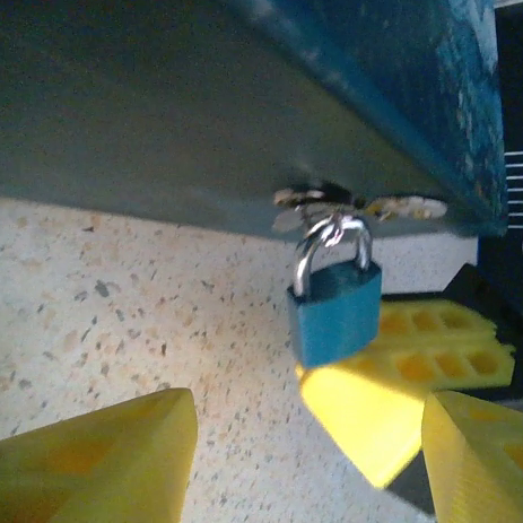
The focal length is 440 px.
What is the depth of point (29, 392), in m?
0.100
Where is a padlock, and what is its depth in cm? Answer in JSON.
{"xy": [333, 303], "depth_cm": 10.6}
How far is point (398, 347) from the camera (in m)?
0.131
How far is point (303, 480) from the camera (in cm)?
21.2
